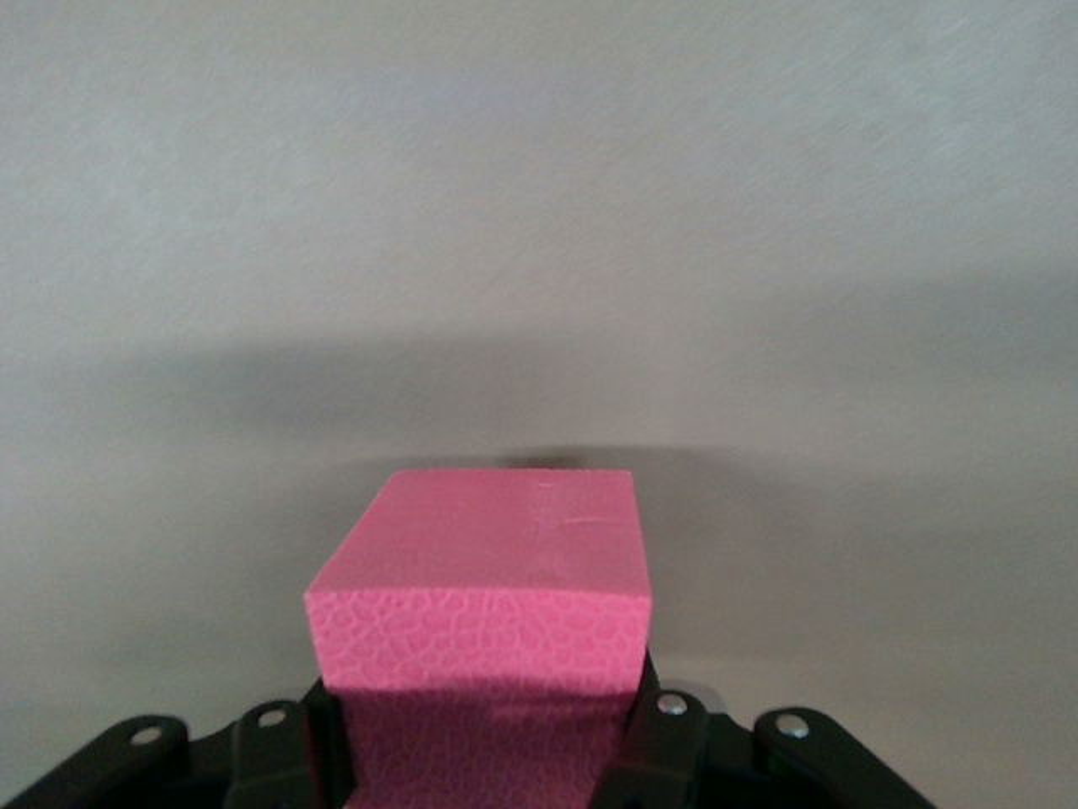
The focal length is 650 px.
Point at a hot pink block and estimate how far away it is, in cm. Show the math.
Pixel: (480, 610)
Endpoints: (314, 639), (645, 639)
Apparent span = 645 − 314 = 331 px
True span ≈ 5.8 cm
Distance from the camera = focal length × true span / apparent span = 650 × 5.8 / 331 = 11.4 cm
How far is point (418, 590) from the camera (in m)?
0.109
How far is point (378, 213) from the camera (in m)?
0.196
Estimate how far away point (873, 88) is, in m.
0.171
